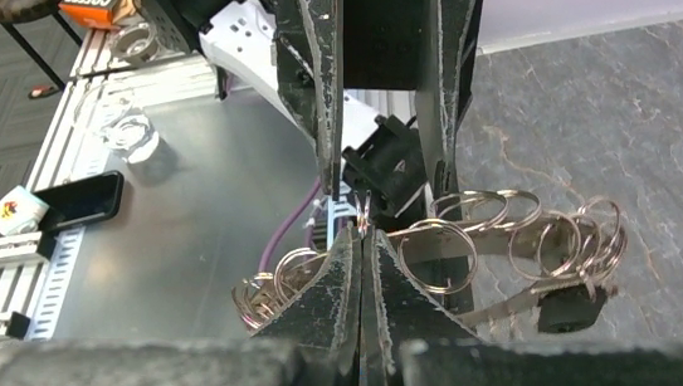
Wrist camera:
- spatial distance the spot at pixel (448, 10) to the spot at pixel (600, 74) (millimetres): 588
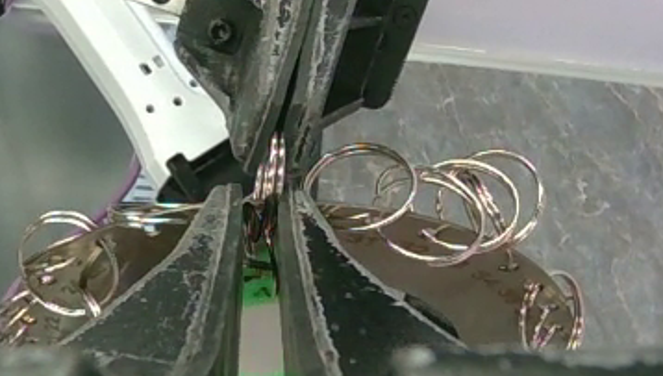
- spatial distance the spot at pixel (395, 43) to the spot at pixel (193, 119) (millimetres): 301
